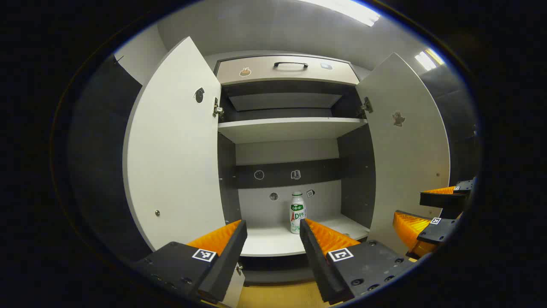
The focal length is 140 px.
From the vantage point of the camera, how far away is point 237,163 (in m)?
0.598

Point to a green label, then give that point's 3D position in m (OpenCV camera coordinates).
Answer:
(298, 212), at (0.093, 0.232, 0.451)

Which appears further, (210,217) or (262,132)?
(262,132)

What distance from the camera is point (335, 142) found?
2.030 feet

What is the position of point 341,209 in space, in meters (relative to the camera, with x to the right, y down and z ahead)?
(0.348, 0.307, 0.586)

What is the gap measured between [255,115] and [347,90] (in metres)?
0.430

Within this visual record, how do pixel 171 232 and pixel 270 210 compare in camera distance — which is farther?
pixel 270 210

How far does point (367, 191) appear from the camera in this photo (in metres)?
0.383

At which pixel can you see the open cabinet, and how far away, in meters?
(290,128), 0.438 meters

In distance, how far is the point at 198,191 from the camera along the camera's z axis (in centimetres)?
22.6

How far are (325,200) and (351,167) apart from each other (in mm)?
223

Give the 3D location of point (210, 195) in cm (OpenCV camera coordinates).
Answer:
(-13.8, 9.8, 27.0)

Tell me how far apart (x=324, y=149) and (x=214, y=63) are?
1503 mm

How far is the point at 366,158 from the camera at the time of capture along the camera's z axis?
0.391 metres

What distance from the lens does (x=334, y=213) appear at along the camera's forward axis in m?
0.589

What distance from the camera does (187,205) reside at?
184 millimetres

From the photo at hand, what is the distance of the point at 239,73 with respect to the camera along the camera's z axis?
36.7 cm

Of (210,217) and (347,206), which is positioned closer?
(210,217)

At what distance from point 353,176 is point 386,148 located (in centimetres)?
23.5
